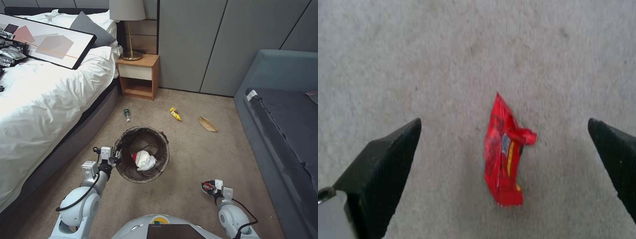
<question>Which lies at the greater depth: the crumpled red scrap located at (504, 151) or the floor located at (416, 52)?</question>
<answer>The floor</answer>
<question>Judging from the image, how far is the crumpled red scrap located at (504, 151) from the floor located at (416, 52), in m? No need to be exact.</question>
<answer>Approx. 0.13 metres</answer>
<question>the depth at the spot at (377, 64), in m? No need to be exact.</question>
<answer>Approx. 0.21 metres</answer>
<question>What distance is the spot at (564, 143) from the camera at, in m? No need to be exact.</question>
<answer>Approx. 0.18 metres</answer>
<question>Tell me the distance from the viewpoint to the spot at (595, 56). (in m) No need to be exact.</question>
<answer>Approx. 0.20 metres</answer>
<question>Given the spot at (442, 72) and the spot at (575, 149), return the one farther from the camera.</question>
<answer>The spot at (442, 72)</answer>
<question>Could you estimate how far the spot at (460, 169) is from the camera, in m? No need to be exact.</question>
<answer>Approx. 0.19 metres</answer>
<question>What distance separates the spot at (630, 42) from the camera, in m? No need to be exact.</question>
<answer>Approx. 0.21 metres</answer>
